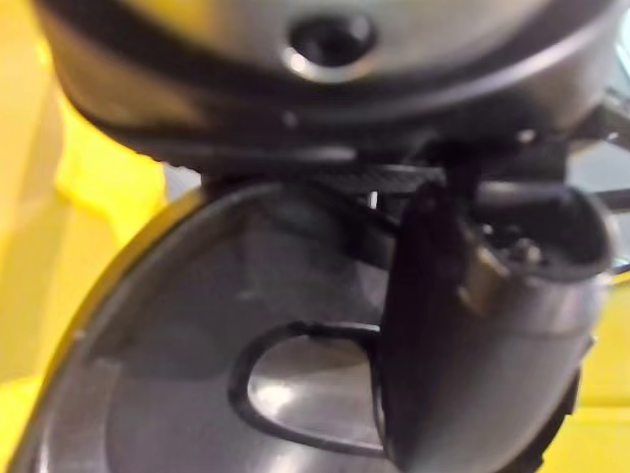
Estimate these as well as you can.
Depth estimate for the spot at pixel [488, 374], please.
~1.9 inches.

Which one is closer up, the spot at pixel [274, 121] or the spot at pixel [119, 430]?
The spot at pixel [274, 121].

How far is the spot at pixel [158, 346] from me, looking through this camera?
~3.0 inches.

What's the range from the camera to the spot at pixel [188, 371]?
~3.2 inches.

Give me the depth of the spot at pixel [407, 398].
~2.4 inches.

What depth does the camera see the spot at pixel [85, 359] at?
~2.5 inches.

